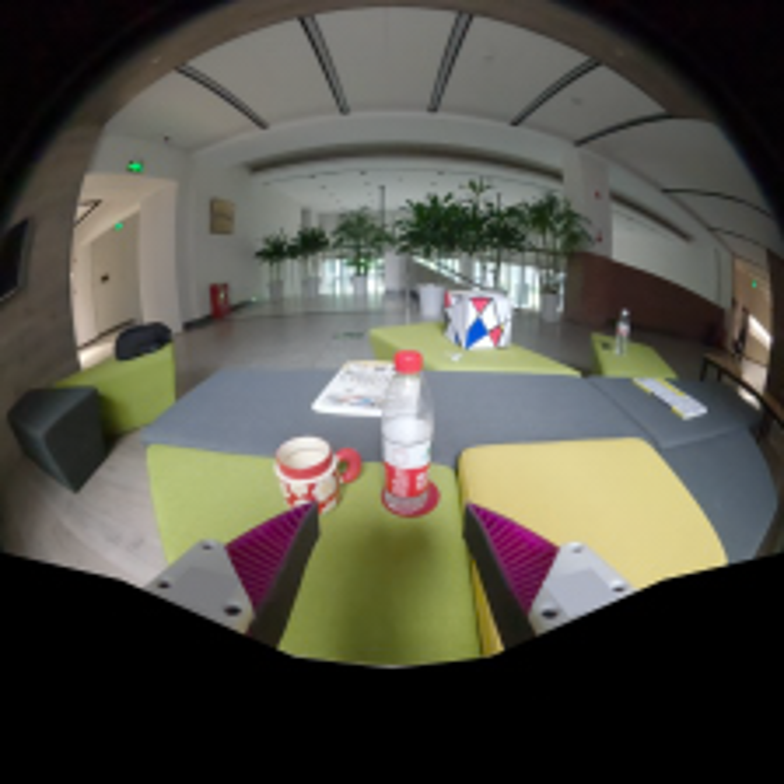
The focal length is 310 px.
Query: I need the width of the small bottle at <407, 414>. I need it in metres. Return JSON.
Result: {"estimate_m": 0.059}
